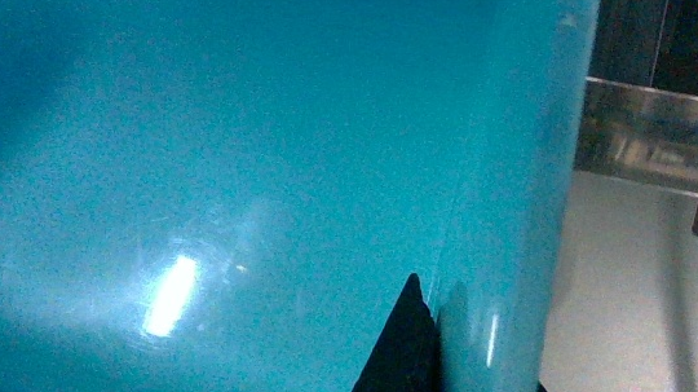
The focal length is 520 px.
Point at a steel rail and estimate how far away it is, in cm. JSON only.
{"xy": [687, 148], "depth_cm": 20.4}
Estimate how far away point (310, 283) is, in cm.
16.2
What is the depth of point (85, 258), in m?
0.177
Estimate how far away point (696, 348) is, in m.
0.924
